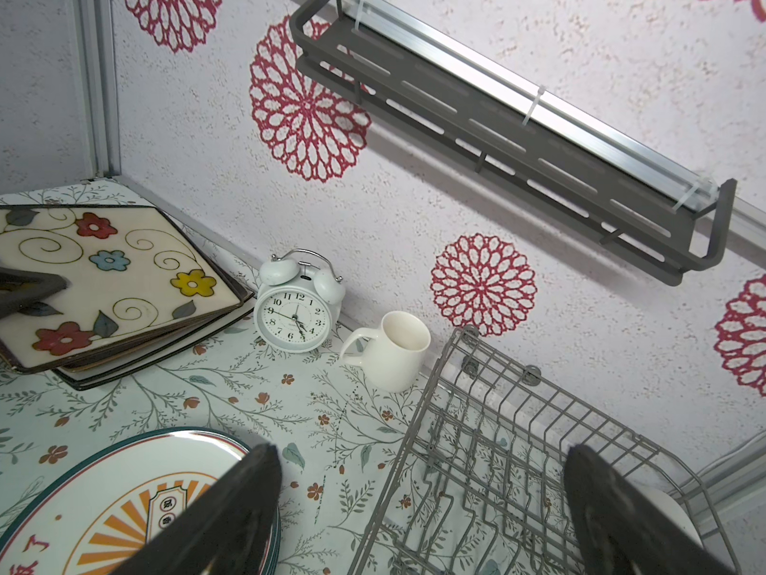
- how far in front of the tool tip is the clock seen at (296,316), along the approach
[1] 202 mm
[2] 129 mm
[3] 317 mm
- 3
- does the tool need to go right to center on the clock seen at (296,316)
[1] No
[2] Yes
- 1
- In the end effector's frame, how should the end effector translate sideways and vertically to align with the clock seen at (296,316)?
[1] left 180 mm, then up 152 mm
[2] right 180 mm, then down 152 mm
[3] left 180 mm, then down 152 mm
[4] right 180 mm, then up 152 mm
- 3
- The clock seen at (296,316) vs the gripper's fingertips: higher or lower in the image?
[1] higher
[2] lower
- 1
